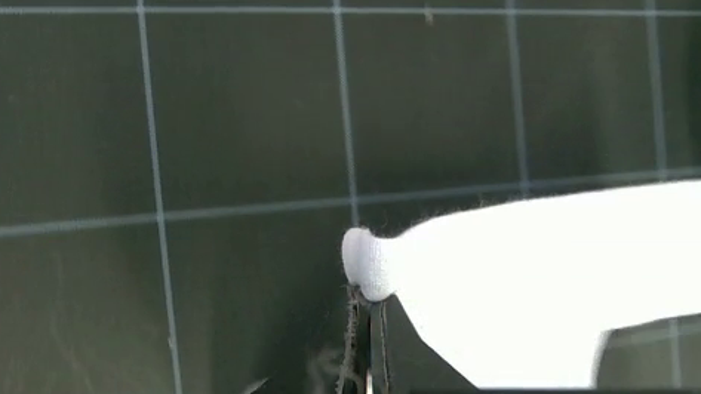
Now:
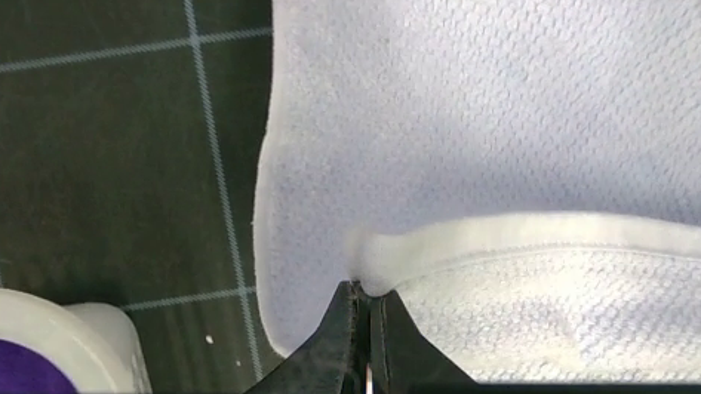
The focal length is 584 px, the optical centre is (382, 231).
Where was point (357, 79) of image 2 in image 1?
out of view
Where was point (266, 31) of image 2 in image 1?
out of view
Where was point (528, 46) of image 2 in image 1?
out of view
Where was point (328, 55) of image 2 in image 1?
out of view
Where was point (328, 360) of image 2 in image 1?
on the gripper
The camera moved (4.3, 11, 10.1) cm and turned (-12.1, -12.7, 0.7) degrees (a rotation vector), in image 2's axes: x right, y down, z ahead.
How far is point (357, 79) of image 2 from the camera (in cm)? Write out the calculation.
Match in image 1: out of view, so can't triangulate
Depth ≈ 21.8 cm
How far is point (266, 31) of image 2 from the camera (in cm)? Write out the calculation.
Match in image 1: out of view, so can't triangulate
Depth ≈ 23.7 cm
